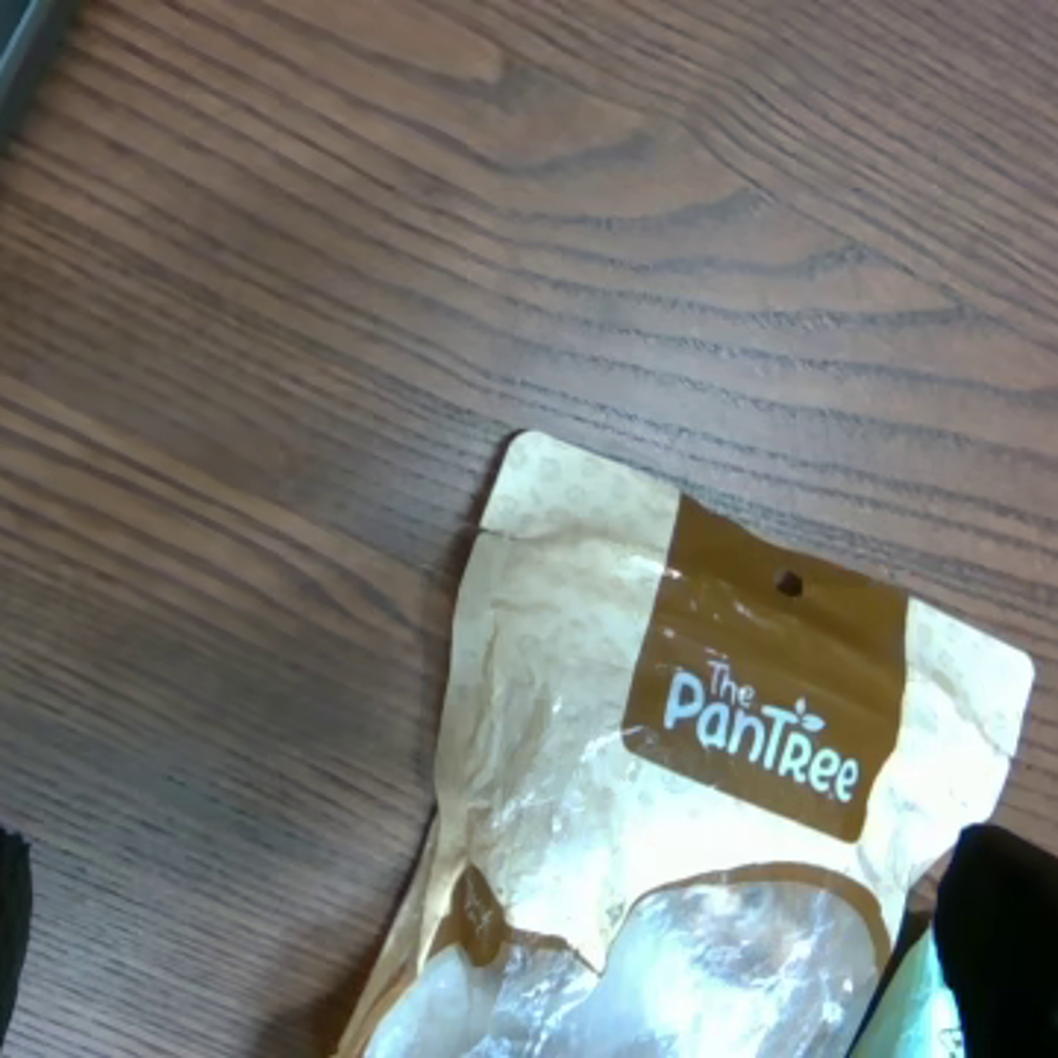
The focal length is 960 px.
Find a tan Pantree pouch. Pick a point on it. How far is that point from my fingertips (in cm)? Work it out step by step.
Where the fingertips would meet: pixel (459, 869), depth ≈ 9.5 cm
Tan Pantree pouch: pixel (733, 721), depth ≈ 21.4 cm
Forward = object depth − fingertip depth = 21.4 − 9.5 = 11.9 cm
Right of the fingertips ≈ 6.0 cm
Down from the fingertips ≈ 0.9 cm
Total distance = √(forward² + right² + down²) = √(11.9² + 6.0² + 0.9²) = 13.4 cm
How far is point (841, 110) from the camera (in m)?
0.237
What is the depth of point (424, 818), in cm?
24.2
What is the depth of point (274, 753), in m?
0.237
